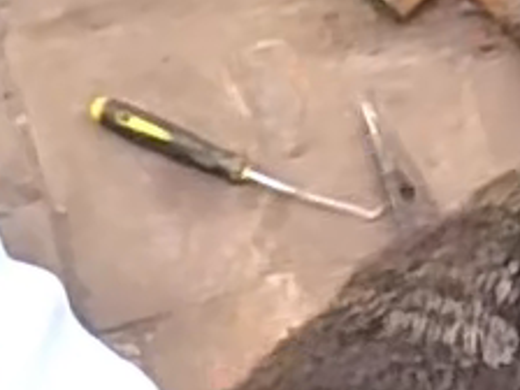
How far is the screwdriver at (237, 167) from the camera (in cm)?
76.9
